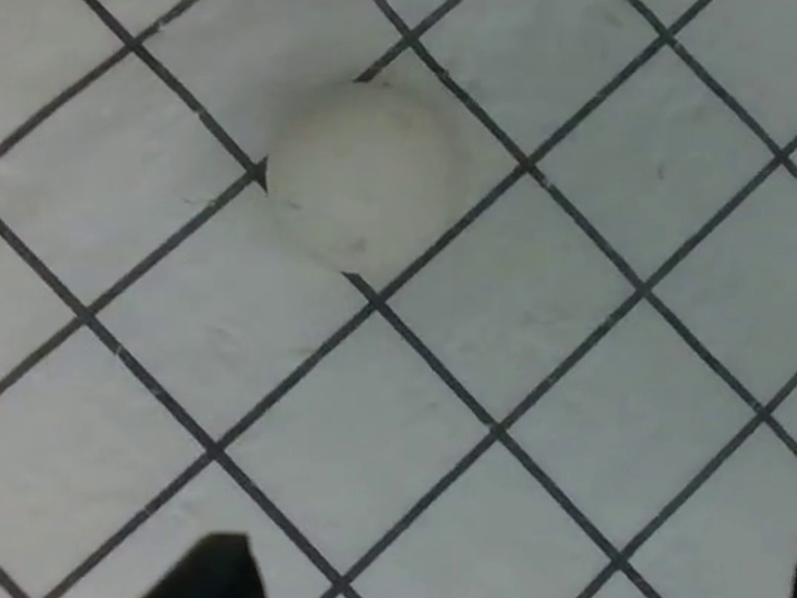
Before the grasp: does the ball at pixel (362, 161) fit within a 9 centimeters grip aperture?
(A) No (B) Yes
B
